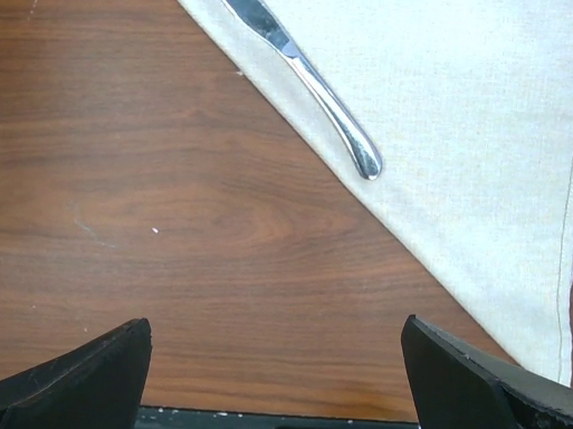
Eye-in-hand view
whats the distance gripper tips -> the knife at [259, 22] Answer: 26.4 cm
